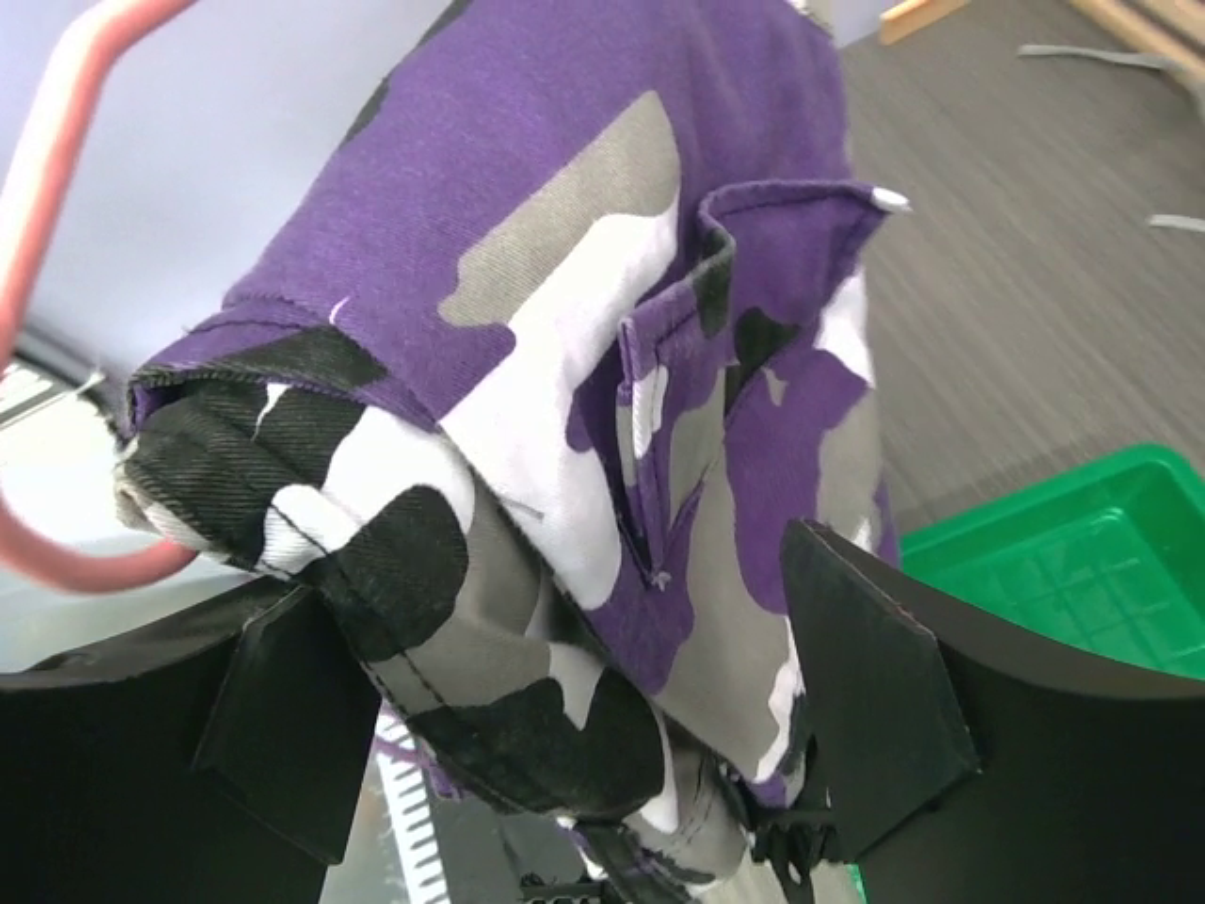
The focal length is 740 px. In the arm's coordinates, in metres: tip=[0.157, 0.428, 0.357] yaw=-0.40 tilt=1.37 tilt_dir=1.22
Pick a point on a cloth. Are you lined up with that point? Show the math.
Cloth: pixel (520, 400)
Spot straight below the gripper: (591, 540)
Offset right in the picture ~ 0.000 m
Offset up in the picture ~ 0.008 m
Picture right, in the arm's axes = (cos(yaw), sin(yaw)) = (cos(-0.40), sin(-0.40)) = (0.921, -0.389)
Picture up, in the arm's axes = (-sin(yaw), cos(yaw)) = (0.389, 0.921)
Move = offset right * picture right + offset up * picture up = 0.000 * (0.921, -0.389) + 0.008 * (0.389, 0.921) = (0.003, 0.007) m
Goal = tip + move = (0.157, 0.428) + (0.003, 0.007) = (0.160, 0.435) m
Distance to move = sqrt(0.003**2 + 0.007**2) = 0.008 m
Lined up (within 0.02 m)? 0.008 < 0.02, so yes
